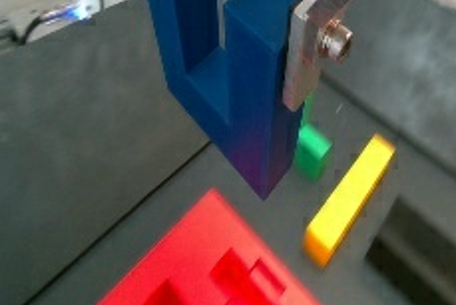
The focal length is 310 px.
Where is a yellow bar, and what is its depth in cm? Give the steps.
Location: (329, 226)
Edges: (309, 256), (384, 140)
Apparent span = √((384 − 309)² + (256 − 140)²) = 138 px
True span ≈ 20.6 cm
Distance from the camera = focal length × true span ÷ apparent span = 310 × 20.6 ÷ 138 = 46.3 cm
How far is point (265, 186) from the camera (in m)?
0.190
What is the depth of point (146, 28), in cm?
47.0
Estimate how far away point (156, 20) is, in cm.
19.5
